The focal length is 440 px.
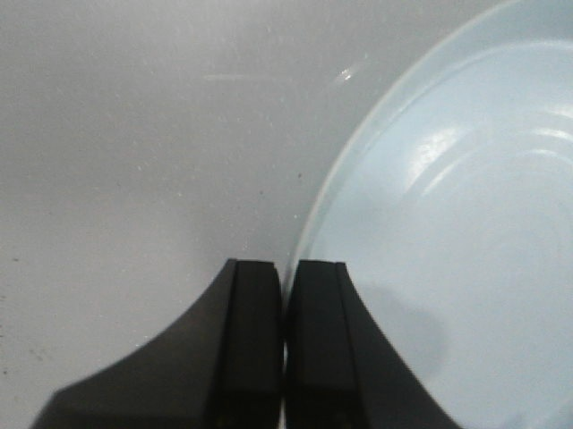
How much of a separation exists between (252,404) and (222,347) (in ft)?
0.037

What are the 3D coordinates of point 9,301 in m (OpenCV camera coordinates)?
(-0.108, 0.042, 0.171)

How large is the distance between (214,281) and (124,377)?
0.114 feet

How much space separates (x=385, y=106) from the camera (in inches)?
5.68

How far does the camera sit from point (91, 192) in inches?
6.46

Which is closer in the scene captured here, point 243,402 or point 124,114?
point 243,402

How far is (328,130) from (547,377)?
0.450ft

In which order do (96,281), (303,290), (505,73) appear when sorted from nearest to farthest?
1. (303,290)
2. (505,73)
3. (96,281)

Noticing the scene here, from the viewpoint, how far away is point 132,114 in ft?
0.521

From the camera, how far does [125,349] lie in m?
0.179

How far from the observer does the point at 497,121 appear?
15.3cm

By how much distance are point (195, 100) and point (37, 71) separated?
5.4 centimetres

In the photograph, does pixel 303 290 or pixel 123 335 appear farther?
pixel 123 335

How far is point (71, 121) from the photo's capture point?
0.158 metres

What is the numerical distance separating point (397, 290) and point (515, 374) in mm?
69

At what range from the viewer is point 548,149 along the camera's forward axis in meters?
0.159

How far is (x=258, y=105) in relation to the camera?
6.33 inches

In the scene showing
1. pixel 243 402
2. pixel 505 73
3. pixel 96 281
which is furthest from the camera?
pixel 96 281

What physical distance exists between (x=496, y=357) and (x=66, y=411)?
16.4 cm

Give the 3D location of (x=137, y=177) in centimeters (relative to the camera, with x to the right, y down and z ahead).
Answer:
(-5.6, -0.6, 16.4)

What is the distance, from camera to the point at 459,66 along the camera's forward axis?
145mm

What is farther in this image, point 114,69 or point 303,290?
point 114,69

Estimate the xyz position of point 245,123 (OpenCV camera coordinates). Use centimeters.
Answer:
(-1.5, -2.6, 16.2)
